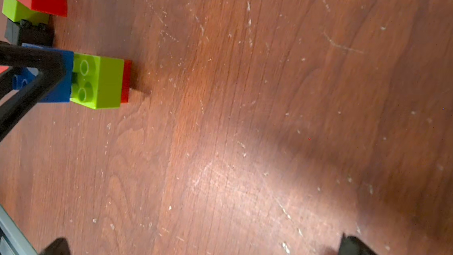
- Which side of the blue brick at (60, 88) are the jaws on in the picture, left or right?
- Right
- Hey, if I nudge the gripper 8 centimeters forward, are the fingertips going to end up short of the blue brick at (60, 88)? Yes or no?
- Yes
